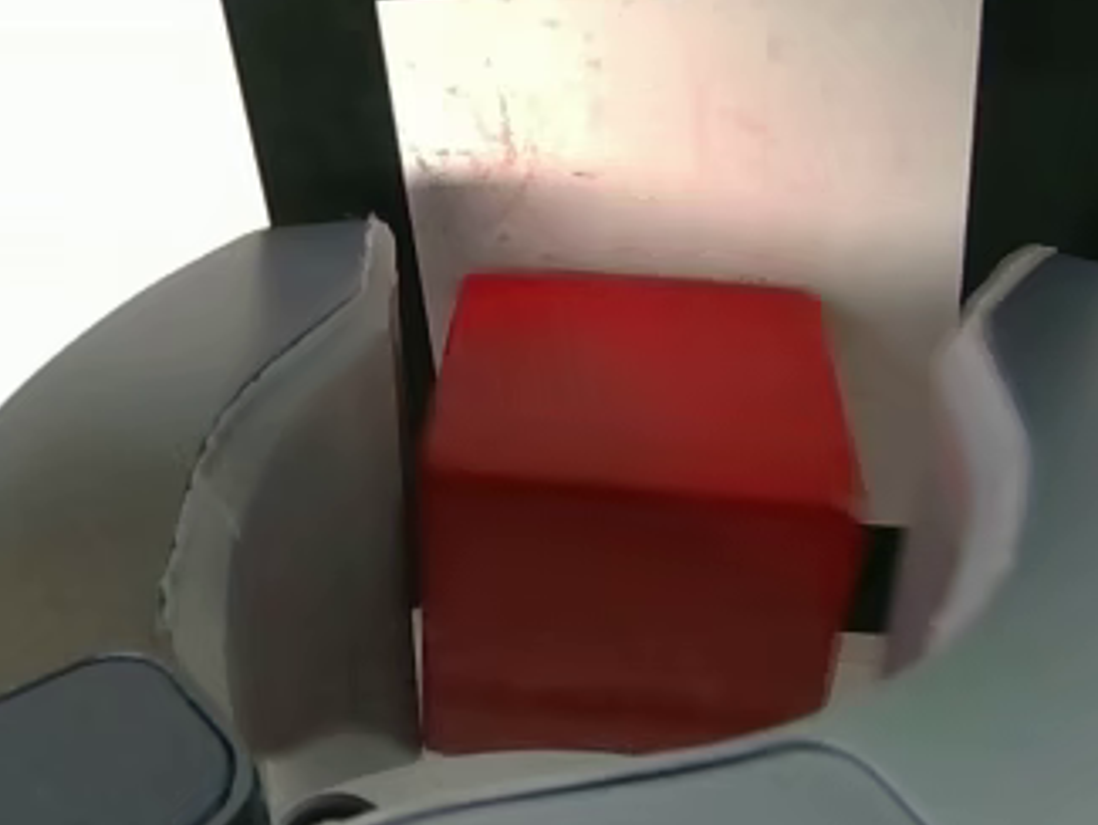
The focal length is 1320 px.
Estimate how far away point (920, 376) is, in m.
0.151
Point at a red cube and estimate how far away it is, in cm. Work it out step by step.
Location: (640, 481)
Edge pixels: (420, 514), (852, 507)
Size in pixels = sqrt((852 - 420)^2 + (514 - 507)^2) = 432 px
Actual size: about 3.8 cm
Distance = focal length * actual size / size in pixels = 1320 * 3.8 / 432 = 11.6 cm
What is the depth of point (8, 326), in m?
0.184
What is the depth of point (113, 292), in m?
0.175
